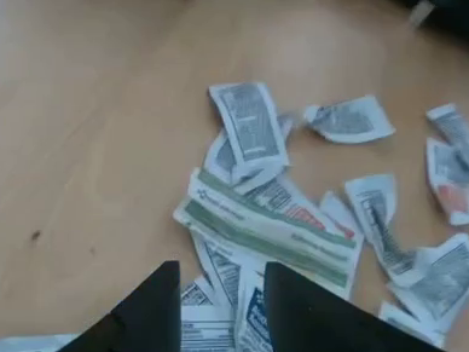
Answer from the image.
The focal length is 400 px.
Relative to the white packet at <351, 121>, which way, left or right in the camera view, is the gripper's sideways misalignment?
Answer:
left
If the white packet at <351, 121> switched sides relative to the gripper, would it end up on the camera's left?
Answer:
yes
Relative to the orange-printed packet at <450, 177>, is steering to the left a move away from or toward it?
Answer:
away from
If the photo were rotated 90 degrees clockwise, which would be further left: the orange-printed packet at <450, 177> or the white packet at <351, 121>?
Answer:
the orange-printed packet
